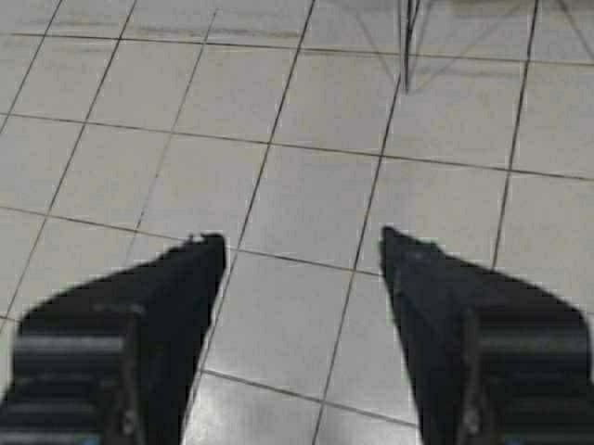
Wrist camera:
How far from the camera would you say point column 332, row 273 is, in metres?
1.336 metres
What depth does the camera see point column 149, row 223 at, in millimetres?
1482 millimetres
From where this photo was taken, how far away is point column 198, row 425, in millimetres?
1280 millimetres
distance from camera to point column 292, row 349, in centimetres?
129.0 centimetres
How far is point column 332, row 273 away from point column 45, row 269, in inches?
29.2 inches
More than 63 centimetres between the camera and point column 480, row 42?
Yes
